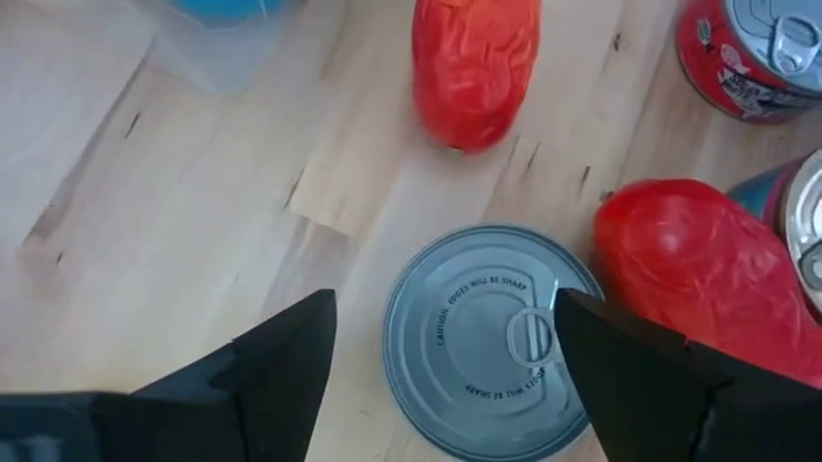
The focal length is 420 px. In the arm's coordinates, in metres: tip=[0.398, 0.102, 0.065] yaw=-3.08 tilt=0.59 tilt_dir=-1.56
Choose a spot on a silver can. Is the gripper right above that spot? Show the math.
Silver can: at (495, 336)
Going straight down, the gripper lands at: (437, 315)
Offset right in the image ≈ 0.022 m
Offset up in the image ≈ -0.007 m
Image right, in the arm's axes = (cos(yaw), sin(yaw)) = (cos(-3.08), sin(-3.08)) = (-0.998, -0.062)
Image up, in the arm's axes = (-sin(yaw), cos(yaw)) = (0.062, -0.998)
Move = offset right · image right + offset up · image up = 0.022 · (-0.998, -0.062) + (-0.007) · (0.062, -0.998) = (-0.022, 0.006) m
New position = tip + move = (0.398, 0.102) + (-0.022, 0.006) = (0.376, 0.108) m
Length of the move = √((-0.022)² + 0.006²) = 0.023 m
Lined up (within 0.02 m)? 0.023 ≥ 0.02, so no
